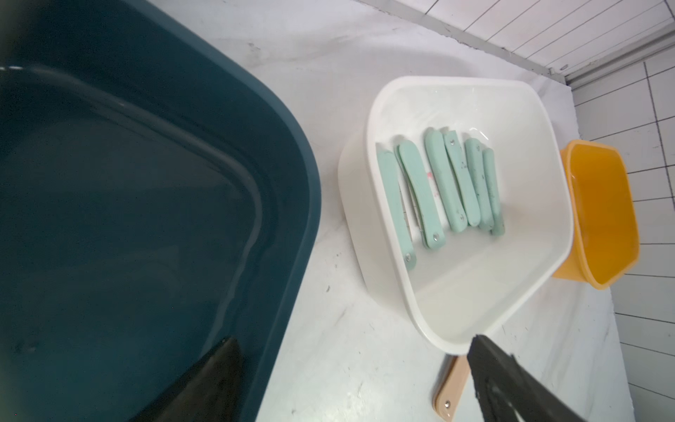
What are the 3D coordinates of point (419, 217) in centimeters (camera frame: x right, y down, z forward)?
(6.2, 0.5, 20.9)

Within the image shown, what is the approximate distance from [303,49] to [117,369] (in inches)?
8.14

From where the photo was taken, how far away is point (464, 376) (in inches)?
8.42

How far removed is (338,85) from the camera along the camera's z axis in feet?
0.62

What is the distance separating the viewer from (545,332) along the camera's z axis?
1.042 ft

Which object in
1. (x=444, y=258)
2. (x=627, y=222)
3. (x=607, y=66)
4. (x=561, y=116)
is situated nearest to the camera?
(x=444, y=258)

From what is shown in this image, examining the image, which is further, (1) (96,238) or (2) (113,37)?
(1) (96,238)

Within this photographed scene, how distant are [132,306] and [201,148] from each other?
8.3cm

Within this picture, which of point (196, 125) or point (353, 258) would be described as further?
point (353, 258)

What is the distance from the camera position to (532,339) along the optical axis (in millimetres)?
300

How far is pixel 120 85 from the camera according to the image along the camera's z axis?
0.12m

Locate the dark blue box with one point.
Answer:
(182, 109)

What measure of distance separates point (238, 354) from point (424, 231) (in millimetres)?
163

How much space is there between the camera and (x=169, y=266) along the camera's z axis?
12.5 centimetres

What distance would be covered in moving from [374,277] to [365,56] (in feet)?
0.58

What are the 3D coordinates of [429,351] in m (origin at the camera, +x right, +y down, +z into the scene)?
(0.069, 0.113, 0.206)

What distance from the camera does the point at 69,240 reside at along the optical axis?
10.8cm

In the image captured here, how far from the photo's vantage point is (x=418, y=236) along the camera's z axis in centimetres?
21.0
